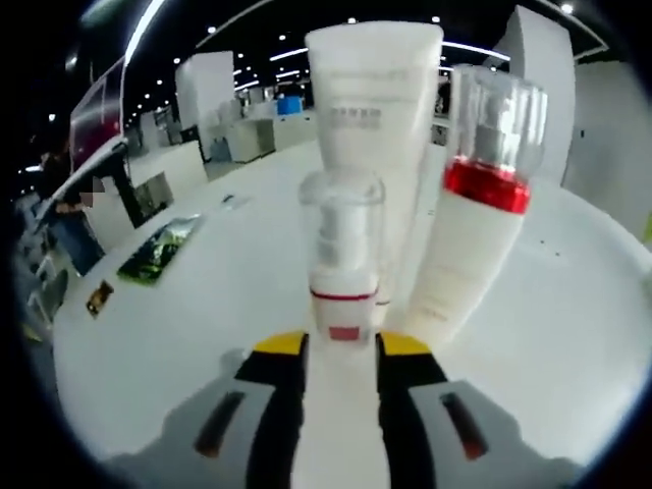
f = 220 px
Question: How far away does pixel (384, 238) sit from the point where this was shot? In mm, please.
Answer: 99 millimeters

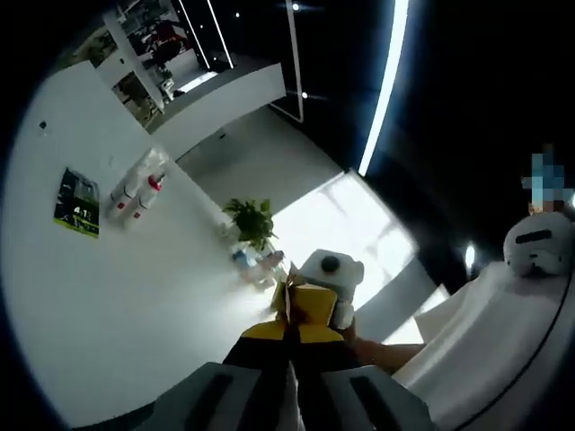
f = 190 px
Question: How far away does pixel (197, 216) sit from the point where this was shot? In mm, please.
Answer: 926 millimeters

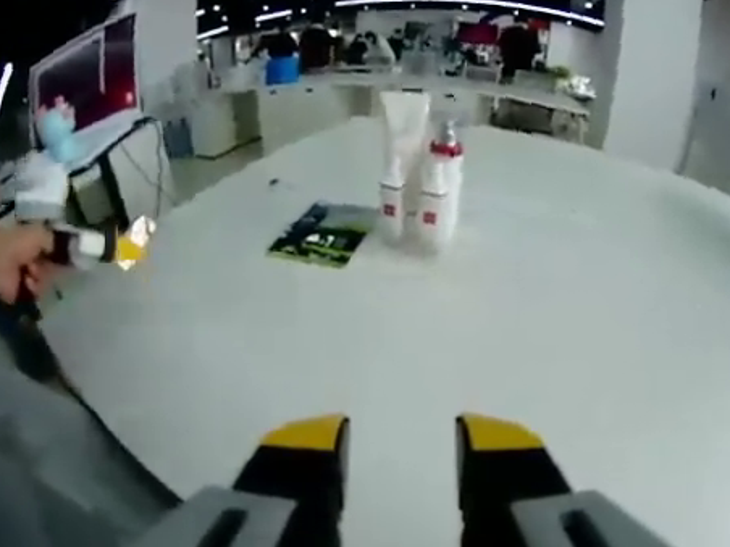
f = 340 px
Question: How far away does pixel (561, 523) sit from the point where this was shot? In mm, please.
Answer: 42 millimeters

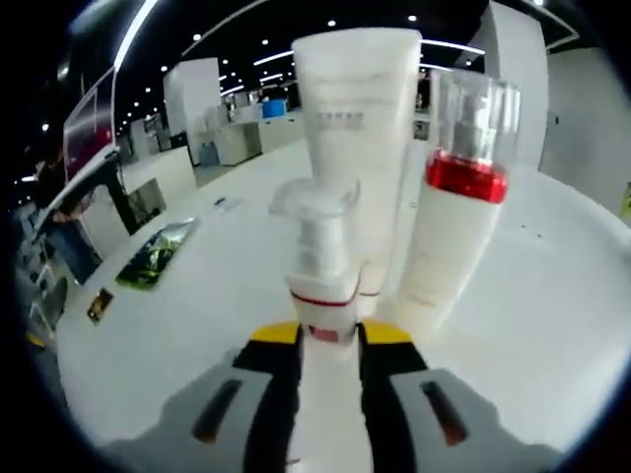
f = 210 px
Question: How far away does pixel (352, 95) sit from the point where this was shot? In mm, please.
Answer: 71 millimeters

